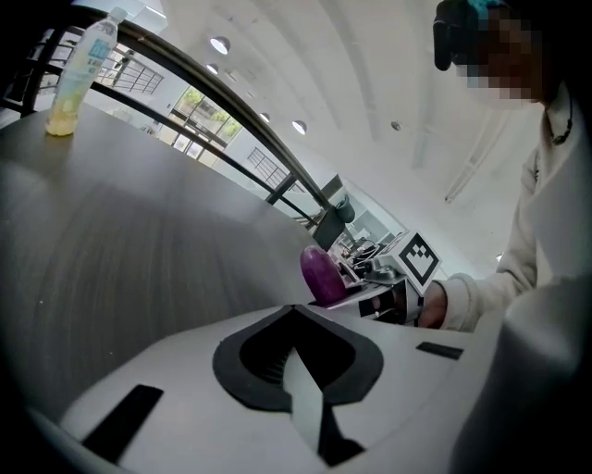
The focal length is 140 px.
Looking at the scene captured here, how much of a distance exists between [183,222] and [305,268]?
0.193m

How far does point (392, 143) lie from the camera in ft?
8.855

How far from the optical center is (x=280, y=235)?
47.4cm

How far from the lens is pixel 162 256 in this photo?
117 millimetres

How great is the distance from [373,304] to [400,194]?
3.741m

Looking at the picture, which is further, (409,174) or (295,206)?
(409,174)

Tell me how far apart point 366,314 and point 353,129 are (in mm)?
4953

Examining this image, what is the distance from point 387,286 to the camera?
146 mm

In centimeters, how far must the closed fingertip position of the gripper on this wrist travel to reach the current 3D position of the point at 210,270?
12.2

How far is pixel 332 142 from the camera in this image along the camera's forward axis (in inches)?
159.92

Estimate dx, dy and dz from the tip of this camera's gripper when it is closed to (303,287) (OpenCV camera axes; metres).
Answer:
(0.021, 0.072, 0.216)

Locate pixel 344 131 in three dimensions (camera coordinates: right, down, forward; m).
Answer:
(1.754, -3.469, 3.855)

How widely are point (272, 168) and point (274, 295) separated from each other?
19.603ft

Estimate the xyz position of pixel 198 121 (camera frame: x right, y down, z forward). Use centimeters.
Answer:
(-403.9, -494.2, 432.6)

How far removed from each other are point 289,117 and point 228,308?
272.77 inches

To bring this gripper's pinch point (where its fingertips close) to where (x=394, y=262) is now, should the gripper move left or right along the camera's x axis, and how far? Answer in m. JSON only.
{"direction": "right", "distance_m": 0.119}

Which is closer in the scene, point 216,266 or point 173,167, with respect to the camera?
point 216,266

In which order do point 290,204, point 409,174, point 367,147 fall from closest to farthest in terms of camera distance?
point 290,204 → point 409,174 → point 367,147

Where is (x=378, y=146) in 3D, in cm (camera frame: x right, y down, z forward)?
(249.4, -256.4, 322.3)

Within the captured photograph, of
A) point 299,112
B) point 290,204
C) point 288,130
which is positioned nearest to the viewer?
point 290,204

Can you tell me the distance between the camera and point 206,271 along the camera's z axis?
154 mm

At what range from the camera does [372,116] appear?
2.508 meters

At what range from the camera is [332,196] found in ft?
15.840

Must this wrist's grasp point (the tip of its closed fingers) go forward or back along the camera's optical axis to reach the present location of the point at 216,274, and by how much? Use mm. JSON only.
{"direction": "forward", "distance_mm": 54}

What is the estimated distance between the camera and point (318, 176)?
437.7 cm

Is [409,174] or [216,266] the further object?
[409,174]

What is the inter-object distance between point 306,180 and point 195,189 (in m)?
0.729
